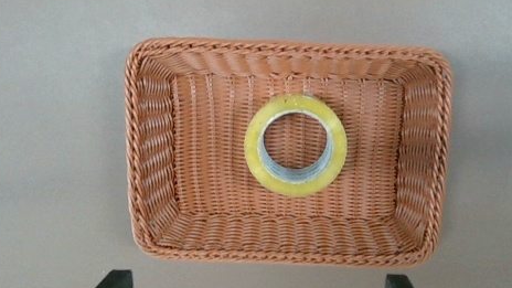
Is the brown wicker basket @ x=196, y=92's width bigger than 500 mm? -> nope
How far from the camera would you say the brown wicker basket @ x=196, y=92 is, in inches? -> Depth: 20.0 in.
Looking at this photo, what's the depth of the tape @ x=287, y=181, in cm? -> 47.8 cm.
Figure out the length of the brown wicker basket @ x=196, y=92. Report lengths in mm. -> I make the brown wicker basket @ x=196, y=92 about 346 mm.
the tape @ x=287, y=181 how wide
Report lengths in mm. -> Maybe 111 mm.
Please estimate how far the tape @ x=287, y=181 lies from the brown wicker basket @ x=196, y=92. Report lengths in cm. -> About 15.1 cm, straight-line.
